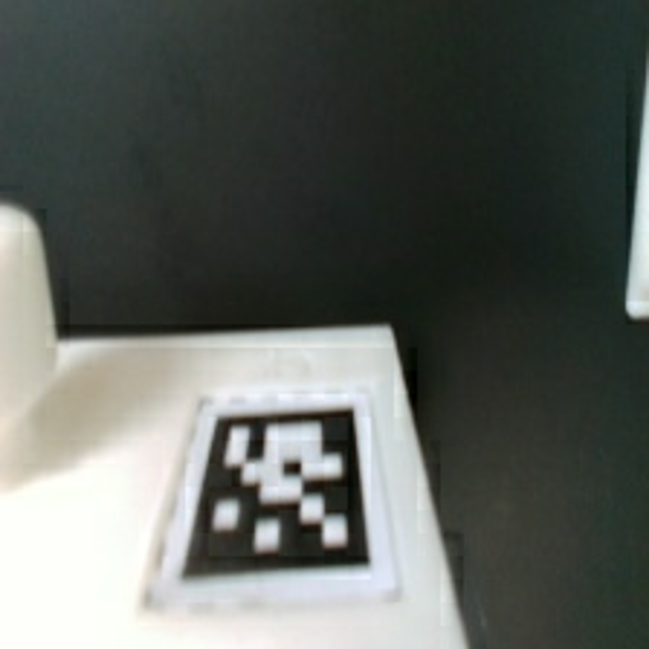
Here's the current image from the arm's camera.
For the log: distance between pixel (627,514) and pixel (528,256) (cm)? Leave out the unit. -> 4.1
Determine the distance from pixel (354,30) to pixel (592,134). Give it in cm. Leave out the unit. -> 4.6
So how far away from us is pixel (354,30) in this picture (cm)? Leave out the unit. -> 8.4
